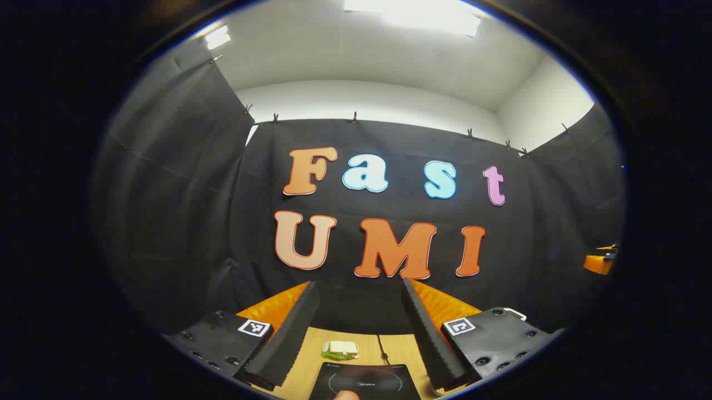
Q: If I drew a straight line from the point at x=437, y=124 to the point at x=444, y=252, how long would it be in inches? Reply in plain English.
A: Straight-line distance, the point at x=437, y=124 to the point at x=444, y=252: 73.6 in.
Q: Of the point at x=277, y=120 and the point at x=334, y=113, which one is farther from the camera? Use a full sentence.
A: Comparing the point at x=277, y=120 and the point at x=334, y=113, the more distant object is the point at x=334, y=113.
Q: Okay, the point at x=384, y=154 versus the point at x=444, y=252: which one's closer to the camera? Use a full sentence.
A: Weighing the point at x=384, y=154 against the point at x=444, y=252 for camera distance, the nearer is the point at x=444, y=252.
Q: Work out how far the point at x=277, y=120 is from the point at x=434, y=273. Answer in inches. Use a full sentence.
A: The point at x=277, y=120 and the point at x=434, y=273 sit about 52.8 in from each other.
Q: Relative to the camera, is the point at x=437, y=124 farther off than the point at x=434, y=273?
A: yes
